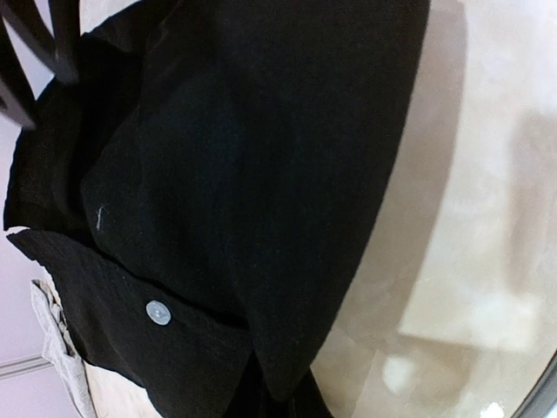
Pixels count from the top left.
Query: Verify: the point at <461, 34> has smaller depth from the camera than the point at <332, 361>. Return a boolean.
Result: True
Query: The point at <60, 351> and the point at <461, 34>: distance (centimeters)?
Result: 62.1 centimeters.
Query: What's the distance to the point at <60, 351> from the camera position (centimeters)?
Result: 37.9 centimeters.
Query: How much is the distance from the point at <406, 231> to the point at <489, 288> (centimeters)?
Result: 3.5 centimeters.
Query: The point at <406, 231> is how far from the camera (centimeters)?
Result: 9.2 centimeters.
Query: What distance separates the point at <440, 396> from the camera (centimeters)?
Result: 8.3 centimeters.
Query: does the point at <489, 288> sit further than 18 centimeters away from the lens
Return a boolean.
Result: False
